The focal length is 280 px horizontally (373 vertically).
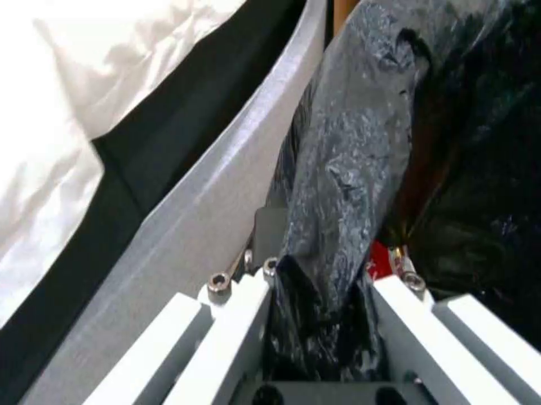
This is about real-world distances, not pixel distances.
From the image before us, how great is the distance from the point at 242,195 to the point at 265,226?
1.303ft

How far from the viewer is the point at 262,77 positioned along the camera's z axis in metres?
0.57

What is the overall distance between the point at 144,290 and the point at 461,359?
400mm

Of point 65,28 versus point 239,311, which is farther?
point 65,28

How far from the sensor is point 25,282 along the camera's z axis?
0.723 ft

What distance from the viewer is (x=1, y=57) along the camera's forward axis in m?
0.17

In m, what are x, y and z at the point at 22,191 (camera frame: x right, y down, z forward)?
(-0.181, -0.006, 0.197)

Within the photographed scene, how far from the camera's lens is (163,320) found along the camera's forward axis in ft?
0.25

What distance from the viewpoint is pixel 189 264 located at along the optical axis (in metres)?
0.45

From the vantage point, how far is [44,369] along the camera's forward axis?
30.5 centimetres

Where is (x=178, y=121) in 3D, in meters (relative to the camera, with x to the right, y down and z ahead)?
(-0.135, -0.088, 0.401)

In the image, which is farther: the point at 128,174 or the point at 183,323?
the point at 128,174

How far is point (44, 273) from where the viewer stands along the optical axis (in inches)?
9.09

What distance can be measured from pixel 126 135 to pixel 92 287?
150 mm

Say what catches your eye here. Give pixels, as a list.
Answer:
- black bag [338,186]

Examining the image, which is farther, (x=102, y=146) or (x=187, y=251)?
(x=187, y=251)

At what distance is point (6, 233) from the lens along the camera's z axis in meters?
0.20
